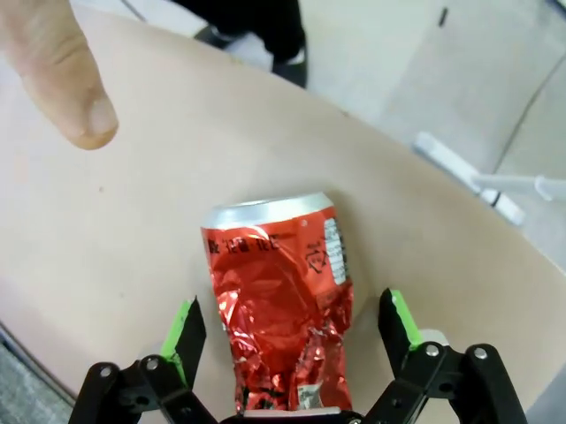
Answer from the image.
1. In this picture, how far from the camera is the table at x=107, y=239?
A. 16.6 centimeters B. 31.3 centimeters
A
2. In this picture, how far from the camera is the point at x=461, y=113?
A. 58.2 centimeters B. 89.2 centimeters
B
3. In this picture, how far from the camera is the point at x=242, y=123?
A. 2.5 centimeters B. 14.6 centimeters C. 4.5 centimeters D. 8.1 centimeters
B
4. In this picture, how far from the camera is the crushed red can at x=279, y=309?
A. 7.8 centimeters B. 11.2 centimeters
B
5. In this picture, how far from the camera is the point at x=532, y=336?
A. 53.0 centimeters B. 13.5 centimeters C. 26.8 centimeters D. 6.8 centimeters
B
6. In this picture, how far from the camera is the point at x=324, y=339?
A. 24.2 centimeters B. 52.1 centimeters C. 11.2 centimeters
C
